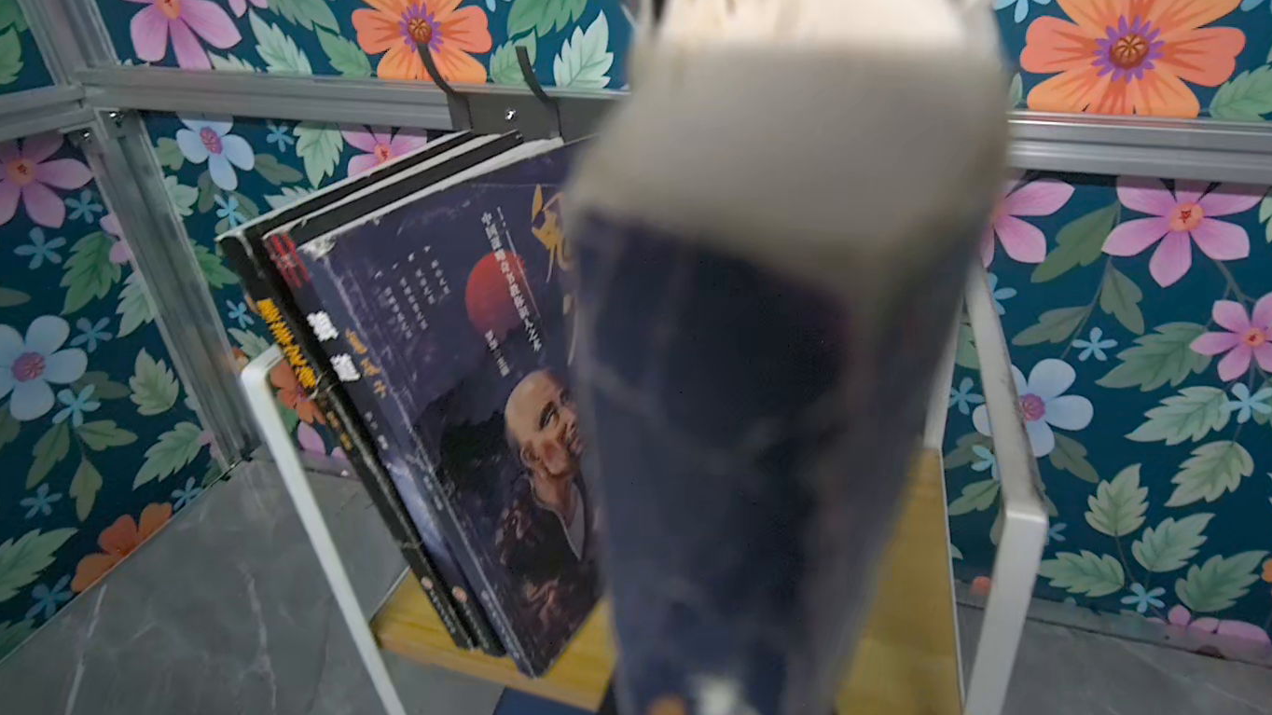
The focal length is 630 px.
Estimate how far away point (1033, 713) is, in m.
0.48
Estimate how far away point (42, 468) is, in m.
0.60
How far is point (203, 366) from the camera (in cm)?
71.4
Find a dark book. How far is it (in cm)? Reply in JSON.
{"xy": [435, 280], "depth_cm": 25.9}
